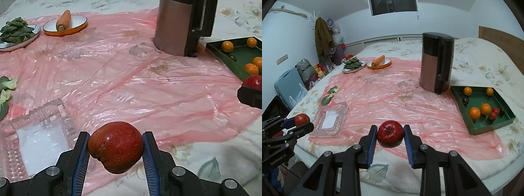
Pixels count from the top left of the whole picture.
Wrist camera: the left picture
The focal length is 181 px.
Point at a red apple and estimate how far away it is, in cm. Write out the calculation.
Pixel: (114, 146)
Endpoints: (100, 162), (135, 127)
Size in pixels = √((135 - 100)² + (162 - 127)²) = 49 px
True size ≈ 2.9 cm
Distance from the camera = focal length · true size / size in pixels = 181 · 2.9 / 49 = 10.7 cm
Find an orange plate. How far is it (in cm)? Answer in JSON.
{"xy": [78, 23], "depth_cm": 64.8}
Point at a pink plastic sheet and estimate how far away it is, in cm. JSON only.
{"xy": [113, 80], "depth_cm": 37.9}
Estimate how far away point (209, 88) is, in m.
0.334
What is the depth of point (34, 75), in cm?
40.8
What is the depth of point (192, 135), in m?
0.255
